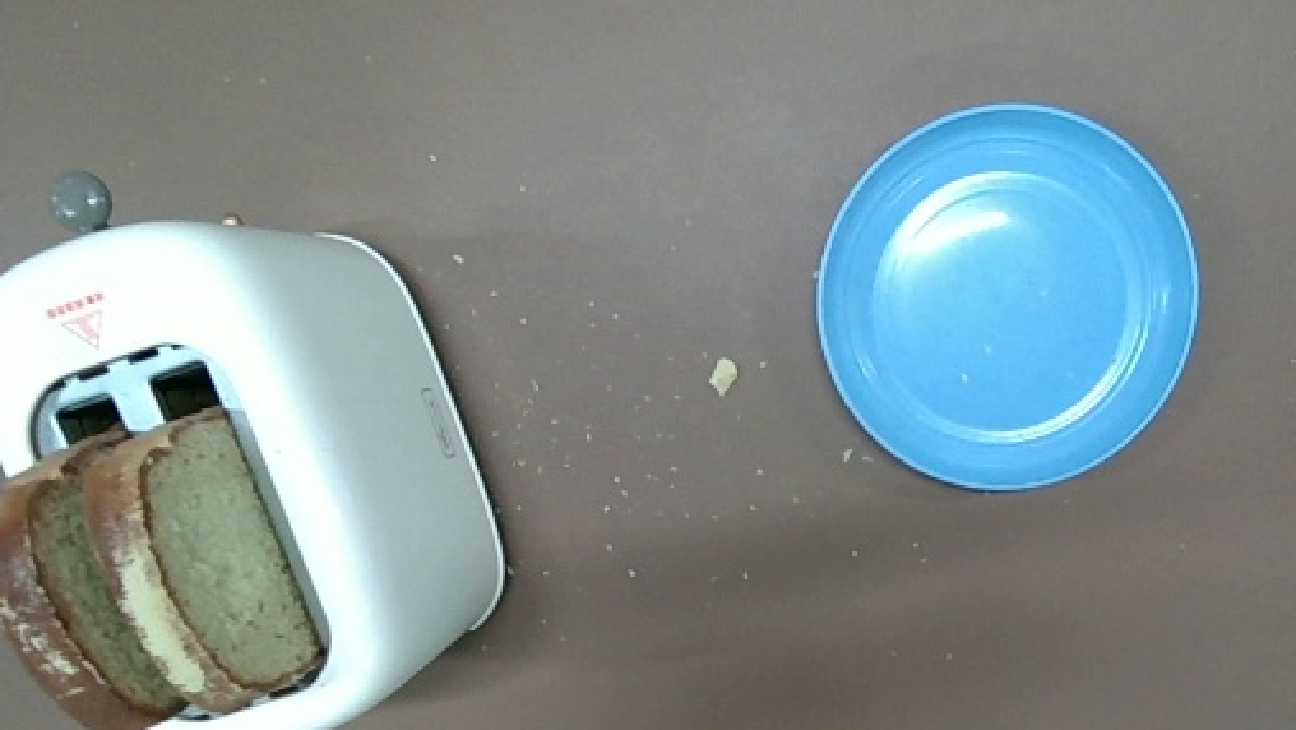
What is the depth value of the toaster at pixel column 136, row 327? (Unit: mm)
386 mm.
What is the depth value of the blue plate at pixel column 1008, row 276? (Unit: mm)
525 mm.
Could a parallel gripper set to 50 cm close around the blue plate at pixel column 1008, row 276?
Yep.
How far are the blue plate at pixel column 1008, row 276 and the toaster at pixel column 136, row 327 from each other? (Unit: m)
0.400 m.
